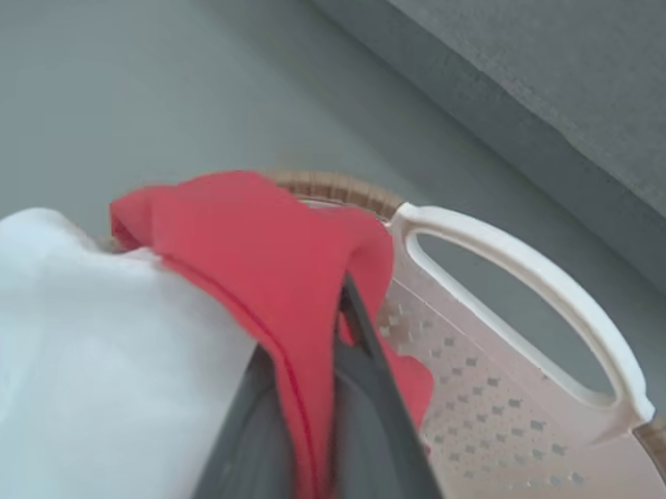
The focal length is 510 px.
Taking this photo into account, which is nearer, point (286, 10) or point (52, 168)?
point (52, 168)

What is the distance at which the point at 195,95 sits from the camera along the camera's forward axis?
38.7 cm

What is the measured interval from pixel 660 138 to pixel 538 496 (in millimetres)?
176

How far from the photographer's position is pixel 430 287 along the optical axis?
207mm

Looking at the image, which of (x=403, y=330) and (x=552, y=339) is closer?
(x=403, y=330)

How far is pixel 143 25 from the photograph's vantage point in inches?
15.83

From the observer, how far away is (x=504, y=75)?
0.913 feet

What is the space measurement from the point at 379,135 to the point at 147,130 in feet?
0.578

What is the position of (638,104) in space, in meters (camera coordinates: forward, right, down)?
(0.242, 0.144, -0.068)

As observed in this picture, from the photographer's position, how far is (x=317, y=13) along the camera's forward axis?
0.442 m

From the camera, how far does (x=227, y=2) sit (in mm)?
428

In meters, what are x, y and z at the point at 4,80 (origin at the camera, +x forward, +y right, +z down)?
(0.351, -0.236, -0.122)

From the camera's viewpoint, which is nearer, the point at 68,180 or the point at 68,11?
the point at 68,180

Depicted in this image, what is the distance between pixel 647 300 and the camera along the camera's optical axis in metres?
0.394

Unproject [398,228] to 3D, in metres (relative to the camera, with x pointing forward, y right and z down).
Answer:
(0.197, 0.025, -0.008)

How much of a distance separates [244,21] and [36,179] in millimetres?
214

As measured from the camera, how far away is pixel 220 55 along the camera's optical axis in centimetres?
40.7

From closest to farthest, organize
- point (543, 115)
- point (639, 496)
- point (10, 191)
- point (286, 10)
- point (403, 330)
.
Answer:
point (639, 496)
point (403, 330)
point (543, 115)
point (10, 191)
point (286, 10)

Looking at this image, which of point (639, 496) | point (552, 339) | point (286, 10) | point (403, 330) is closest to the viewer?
point (639, 496)

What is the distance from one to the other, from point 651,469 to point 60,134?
0.381 meters

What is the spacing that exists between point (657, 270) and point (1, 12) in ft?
1.602

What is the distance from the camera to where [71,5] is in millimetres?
393

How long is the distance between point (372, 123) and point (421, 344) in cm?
23.0
